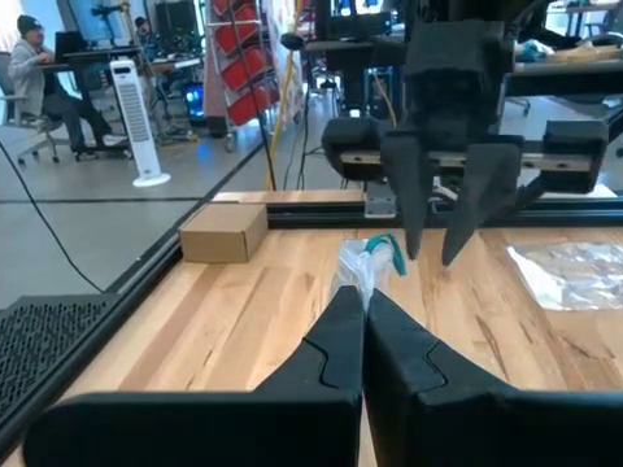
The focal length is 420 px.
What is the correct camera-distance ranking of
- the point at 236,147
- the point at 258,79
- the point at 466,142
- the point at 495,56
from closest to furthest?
the point at 495,56 < the point at 466,142 < the point at 258,79 < the point at 236,147

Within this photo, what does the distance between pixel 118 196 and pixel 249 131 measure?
4.471 feet

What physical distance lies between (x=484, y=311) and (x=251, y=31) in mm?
3579

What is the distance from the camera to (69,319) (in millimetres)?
789

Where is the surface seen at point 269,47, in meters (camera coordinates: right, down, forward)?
(-0.353, -1.560, 3.536)

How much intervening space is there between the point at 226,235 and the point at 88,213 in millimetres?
2684

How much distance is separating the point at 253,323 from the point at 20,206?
11.307 ft

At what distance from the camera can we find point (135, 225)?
8.754 feet

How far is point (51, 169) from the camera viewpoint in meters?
4.016

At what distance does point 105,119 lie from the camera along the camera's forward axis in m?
3.858

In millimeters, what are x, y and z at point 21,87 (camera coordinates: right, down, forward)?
(-2483, -1249, 3632)

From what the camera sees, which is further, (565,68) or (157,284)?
(565,68)

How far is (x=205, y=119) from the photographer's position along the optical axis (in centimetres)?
392.9

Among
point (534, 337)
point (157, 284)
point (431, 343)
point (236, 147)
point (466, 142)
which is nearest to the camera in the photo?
point (431, 343)

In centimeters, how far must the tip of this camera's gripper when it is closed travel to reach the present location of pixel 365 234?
57.2

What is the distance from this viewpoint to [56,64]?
358.8 cm

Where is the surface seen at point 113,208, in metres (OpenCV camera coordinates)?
(-1.384, -0.176, 2.965)

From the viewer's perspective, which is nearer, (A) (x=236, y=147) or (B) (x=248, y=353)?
(B) (x=248, y=353)

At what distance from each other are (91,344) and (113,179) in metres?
3.454

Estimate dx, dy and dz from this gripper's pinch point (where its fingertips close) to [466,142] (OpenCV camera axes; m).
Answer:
(0.092, -0.082, 0.172)

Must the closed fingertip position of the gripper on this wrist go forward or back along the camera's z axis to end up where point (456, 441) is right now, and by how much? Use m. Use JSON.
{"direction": "back", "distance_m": 0.064}

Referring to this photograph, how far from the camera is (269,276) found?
1.915 feet

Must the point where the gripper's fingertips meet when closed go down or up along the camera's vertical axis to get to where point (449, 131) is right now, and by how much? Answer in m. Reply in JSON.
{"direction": "up", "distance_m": 0.089}

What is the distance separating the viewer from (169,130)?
4202 mm

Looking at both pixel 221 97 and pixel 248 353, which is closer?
pixel 248 353

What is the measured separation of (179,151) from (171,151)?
0.290 feet

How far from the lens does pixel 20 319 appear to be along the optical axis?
804 millimetres
